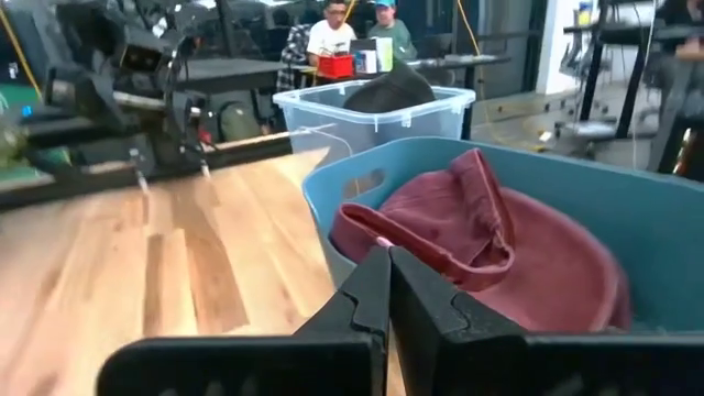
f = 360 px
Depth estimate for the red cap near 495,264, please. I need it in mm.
295 millimeters
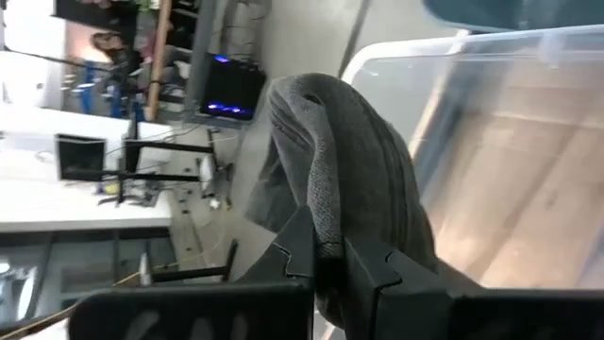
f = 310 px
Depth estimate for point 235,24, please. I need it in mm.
2741 millimeters
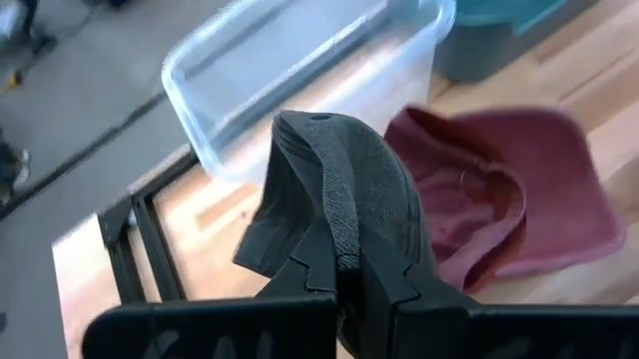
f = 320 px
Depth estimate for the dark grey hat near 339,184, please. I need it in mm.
102 millimeters
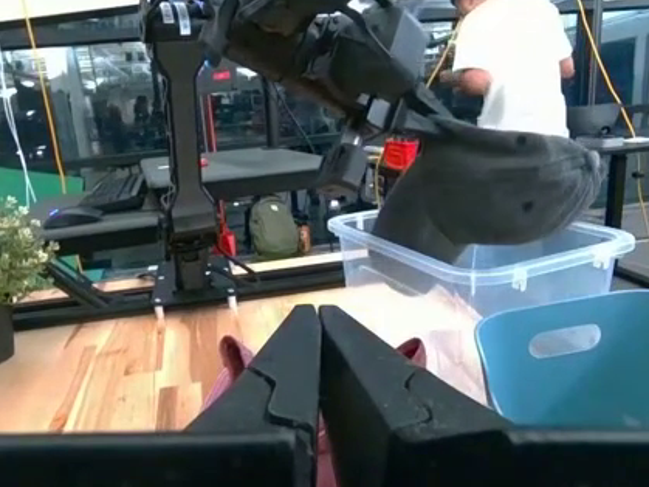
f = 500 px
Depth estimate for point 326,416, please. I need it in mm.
92 millimeters
